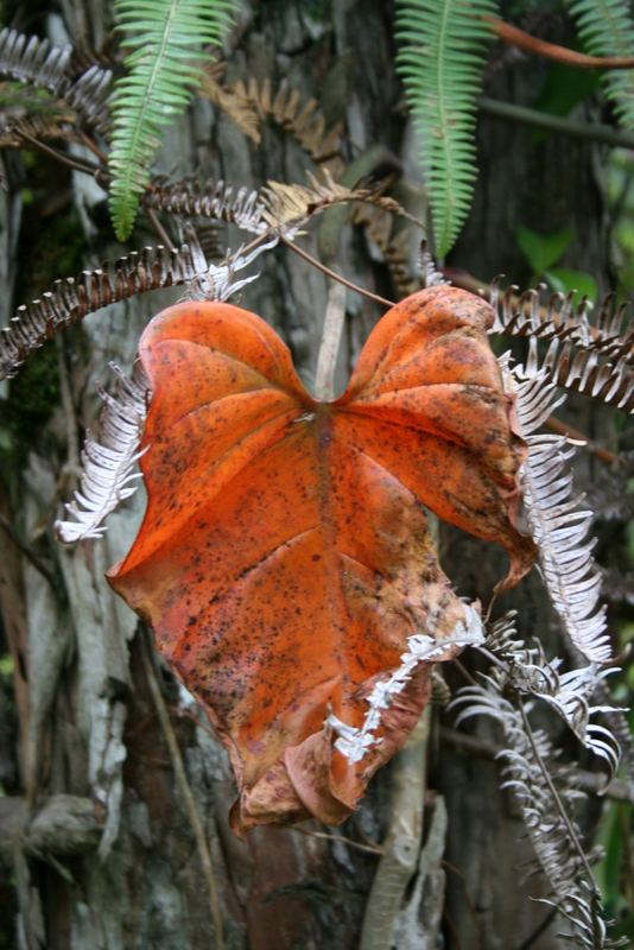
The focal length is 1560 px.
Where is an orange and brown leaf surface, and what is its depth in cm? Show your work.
Location: (314, 530)
Endpoints: (242, 829), (409, 297)
Size in the image = √((409 - 242)² + (829 - 297)²) = 558 px
True size ≈ 20.7 cm
Distance from the camera = focal length × true size / size in the image = 1560 × 20.7 / 558 = 57.9 cm
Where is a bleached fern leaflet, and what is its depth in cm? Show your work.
Location: (558, 518)
Endpoints: (532, 352), (591, 660)
Size in the image = √((591 - 532)² + (660 - 352)²) = 314 px
True size ≈ 11.6 cm
Distance from the camera = focal length × true size / size in the image = 1560 × 11.6 / 314 = 57.6 cm
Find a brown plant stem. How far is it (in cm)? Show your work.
Location: (335, 274)
Endpoints: (280, 240), (394, 305)
Size in the image = √((394 - 280)² + (305 - 240)²) = 131 px
True size ≈ 5.3 cm
Distance from the camera = focal length × true size / size in the image = 1560 × 5.3 / 131 = 63.1 cm
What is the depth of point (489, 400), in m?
0.558
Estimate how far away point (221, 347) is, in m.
0.568
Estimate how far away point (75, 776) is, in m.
0.795
